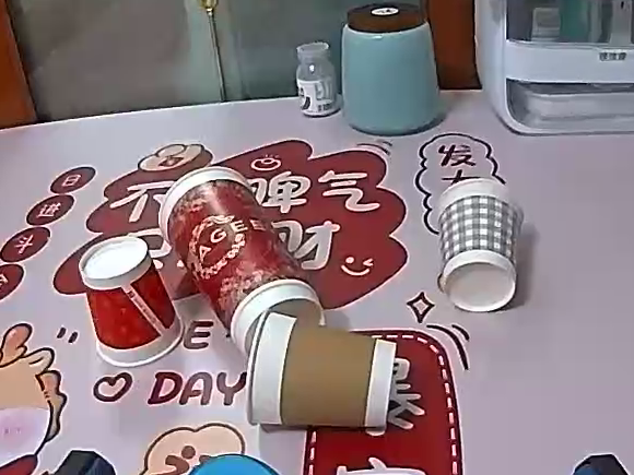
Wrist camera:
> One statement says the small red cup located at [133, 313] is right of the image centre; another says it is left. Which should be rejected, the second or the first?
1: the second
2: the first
2
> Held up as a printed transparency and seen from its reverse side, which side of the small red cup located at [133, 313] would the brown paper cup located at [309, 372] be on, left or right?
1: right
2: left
2
